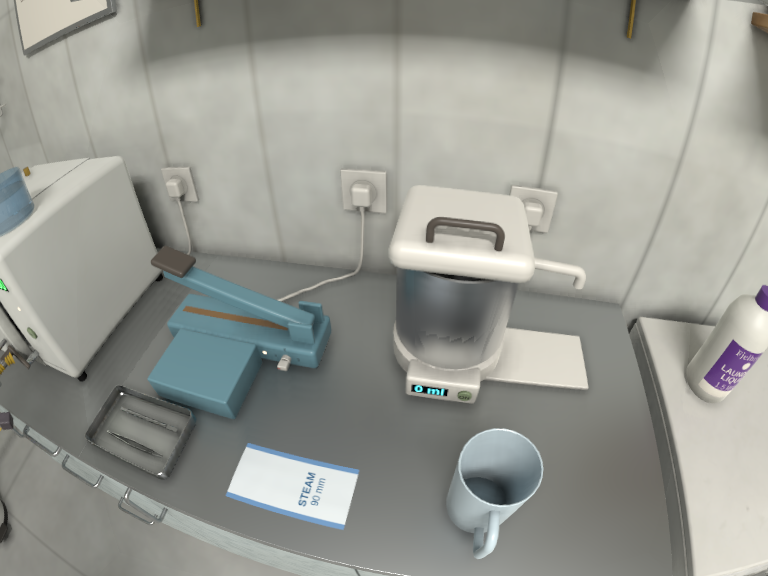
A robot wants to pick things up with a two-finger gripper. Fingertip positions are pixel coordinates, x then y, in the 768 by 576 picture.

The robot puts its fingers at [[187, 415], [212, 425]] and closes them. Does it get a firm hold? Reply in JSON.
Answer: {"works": false, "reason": "off_balance"}

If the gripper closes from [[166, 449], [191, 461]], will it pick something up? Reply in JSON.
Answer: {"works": true}

